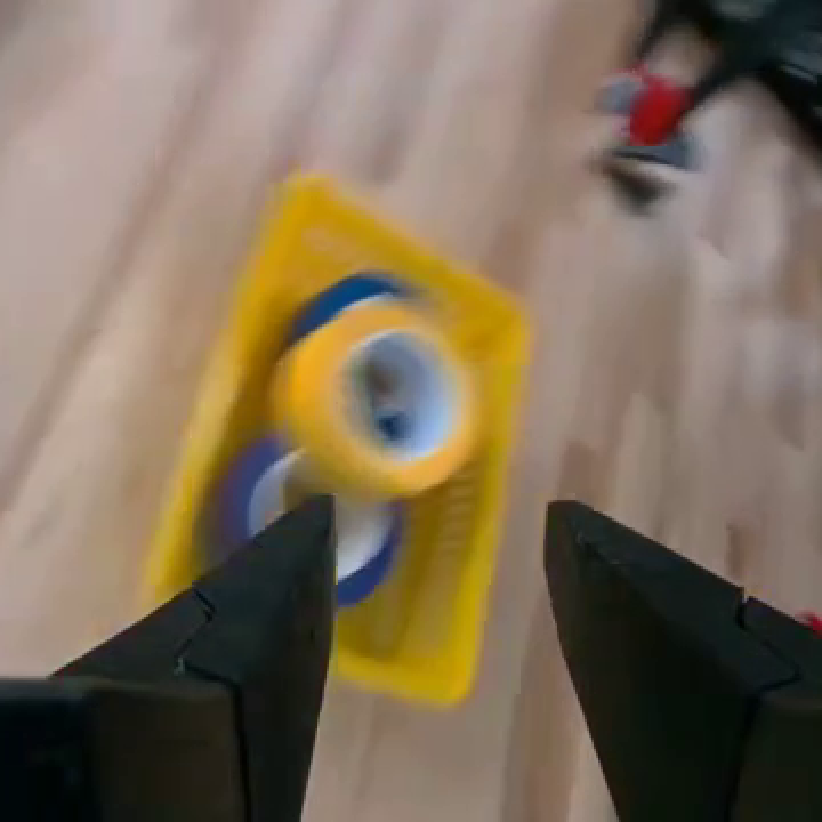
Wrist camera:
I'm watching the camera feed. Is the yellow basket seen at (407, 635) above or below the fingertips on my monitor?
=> Below.
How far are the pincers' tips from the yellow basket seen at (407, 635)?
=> Approximately 16.2 centimeters.
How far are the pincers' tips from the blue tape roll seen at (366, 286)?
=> Approximately 17.0 centimeters.
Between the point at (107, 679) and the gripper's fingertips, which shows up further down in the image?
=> The point at (107, 679).
